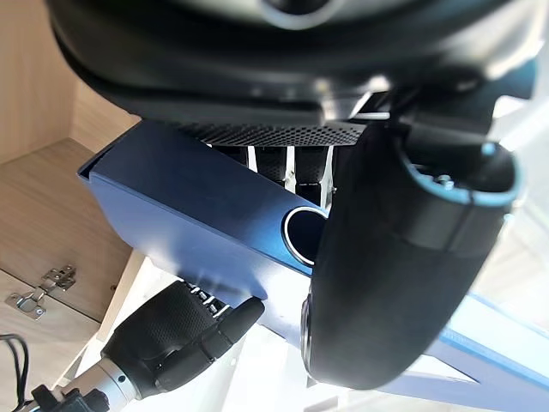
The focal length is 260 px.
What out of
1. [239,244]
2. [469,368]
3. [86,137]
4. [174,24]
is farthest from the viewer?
[86,137]

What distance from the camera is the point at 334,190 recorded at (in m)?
0.13

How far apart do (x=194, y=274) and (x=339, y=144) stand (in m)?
0.12

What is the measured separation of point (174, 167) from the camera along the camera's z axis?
9.3cm

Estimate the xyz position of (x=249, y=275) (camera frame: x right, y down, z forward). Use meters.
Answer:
(-0.017, 0.026, 0.116)

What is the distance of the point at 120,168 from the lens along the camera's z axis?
8.8cm

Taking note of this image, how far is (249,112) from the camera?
0.187 feet

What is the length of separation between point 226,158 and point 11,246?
581 mm

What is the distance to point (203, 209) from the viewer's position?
91 millimetres

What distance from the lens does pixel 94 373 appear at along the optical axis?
8.49 inches

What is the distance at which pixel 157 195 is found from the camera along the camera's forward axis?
8.9 centimetres

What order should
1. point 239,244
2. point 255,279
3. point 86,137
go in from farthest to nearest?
1. point 86,137
2. point 255,279
3. point 239,244

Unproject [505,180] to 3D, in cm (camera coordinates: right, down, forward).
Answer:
(3.8, -0.6, 4.4)

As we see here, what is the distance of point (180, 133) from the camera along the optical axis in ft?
0.32

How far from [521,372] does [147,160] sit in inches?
8.47

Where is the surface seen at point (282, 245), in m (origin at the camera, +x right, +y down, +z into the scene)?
(-0.001, 0.010, 0.094)

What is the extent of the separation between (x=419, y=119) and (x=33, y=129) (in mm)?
780

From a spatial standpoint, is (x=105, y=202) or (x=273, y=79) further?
(x=105, y=202)

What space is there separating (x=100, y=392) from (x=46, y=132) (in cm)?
65.1

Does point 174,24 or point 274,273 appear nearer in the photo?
point 174,24

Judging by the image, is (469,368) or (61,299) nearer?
(469,368)

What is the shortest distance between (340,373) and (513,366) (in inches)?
5.37

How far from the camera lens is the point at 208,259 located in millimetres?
120
